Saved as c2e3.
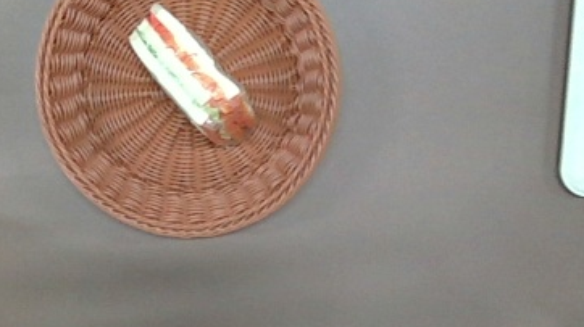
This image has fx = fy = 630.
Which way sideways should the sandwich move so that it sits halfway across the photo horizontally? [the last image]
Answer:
right
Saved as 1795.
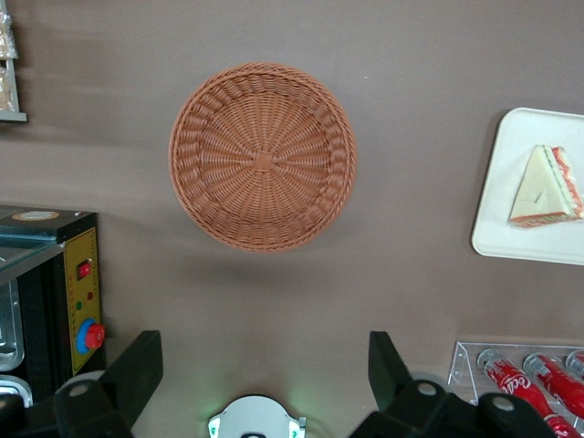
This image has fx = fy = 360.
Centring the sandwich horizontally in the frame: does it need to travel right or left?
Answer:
left
